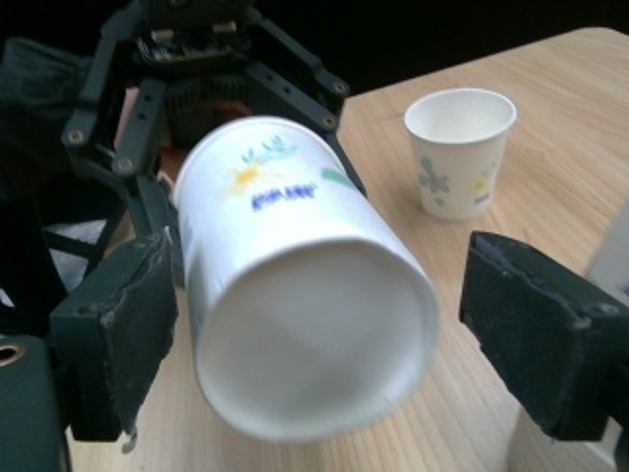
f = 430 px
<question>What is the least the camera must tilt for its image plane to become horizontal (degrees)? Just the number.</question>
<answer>47</answer>
